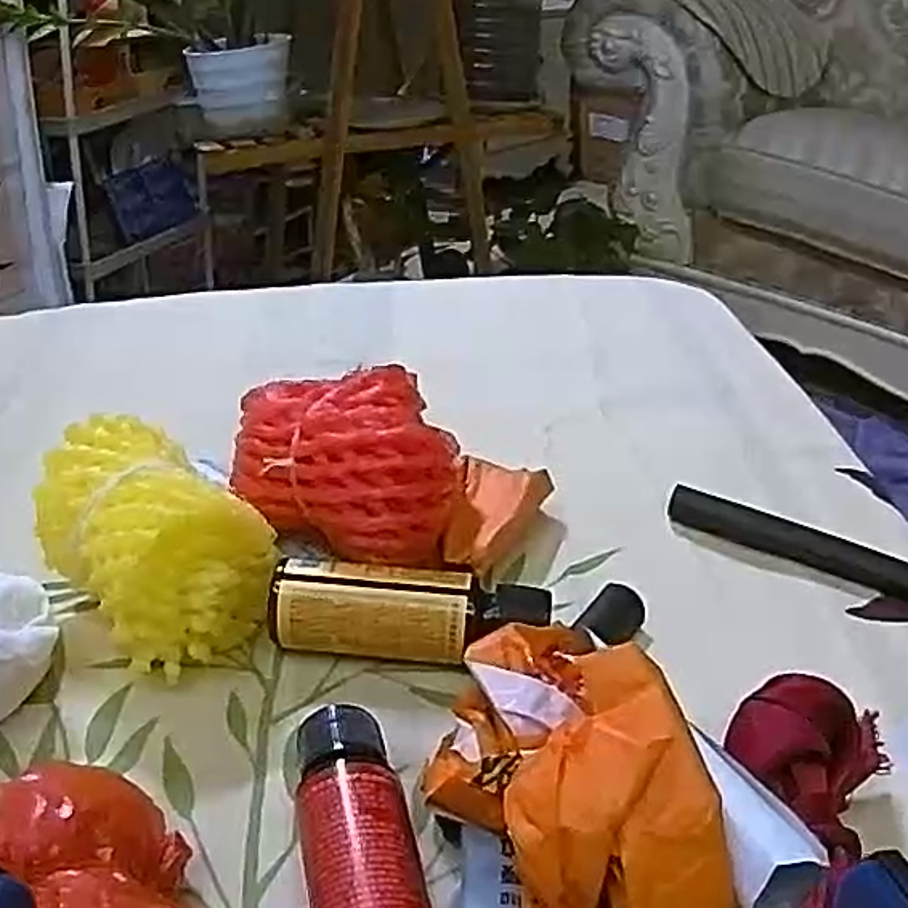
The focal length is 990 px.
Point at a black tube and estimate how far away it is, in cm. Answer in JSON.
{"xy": [823, 559], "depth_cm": 28.5}
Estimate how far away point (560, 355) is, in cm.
40.1
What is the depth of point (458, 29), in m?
1.291
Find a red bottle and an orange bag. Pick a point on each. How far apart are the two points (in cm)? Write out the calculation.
Red bottle: at (363, 889), depth ≈ 18.1 cm
Orange bag: at (607, 825), depth ≈ 16.8 cm
Gap across the image ≈ 4.6 cm
Depth gap = 18.1 - 16.8 = 1.3 cm
Distance = sqrt(gap across the image^2 + depth gap^2) = sqrt(4.6^2 + 1.3^2) = 4.8 cm
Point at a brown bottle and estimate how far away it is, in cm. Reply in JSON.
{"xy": [390, 607], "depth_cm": 24.7}
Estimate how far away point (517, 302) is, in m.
0.447
